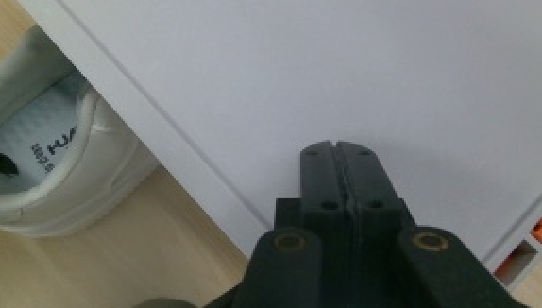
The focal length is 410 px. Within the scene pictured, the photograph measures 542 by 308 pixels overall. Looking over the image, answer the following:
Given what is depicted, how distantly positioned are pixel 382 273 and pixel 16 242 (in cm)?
29.7

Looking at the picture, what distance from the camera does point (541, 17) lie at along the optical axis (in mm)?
115

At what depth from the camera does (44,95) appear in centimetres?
27.8

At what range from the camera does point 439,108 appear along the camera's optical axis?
11.4 cm

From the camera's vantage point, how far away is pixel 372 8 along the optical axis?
12.2 centimetres

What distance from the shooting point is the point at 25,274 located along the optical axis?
0.289 metres

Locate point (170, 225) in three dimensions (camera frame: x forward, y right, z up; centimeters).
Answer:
(28.5, -6.8, -4.9)

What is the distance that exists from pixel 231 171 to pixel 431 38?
0.070 m

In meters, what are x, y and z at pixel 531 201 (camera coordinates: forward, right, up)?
(0.106, 0.070, -0.013)

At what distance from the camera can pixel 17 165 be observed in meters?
0.264

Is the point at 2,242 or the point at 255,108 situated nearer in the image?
the point at 255,108

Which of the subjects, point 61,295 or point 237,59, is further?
point 61,295

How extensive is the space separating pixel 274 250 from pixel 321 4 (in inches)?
3.32

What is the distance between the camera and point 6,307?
0.939 ft

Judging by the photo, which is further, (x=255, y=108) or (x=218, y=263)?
(x=218, y=263)

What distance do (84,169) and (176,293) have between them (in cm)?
10.7

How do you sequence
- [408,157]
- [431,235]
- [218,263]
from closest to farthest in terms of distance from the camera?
[431,235] < [408,157] < [218,263]

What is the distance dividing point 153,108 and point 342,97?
5.4 centimetres

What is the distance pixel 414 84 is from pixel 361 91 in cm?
1.5

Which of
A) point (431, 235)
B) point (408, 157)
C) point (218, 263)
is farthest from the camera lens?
point (218, 263)

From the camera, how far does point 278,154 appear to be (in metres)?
0.116

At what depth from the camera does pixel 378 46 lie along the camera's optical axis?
119 mm

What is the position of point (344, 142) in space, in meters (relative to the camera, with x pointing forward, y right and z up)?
(0.098, 0.018, 0.003)
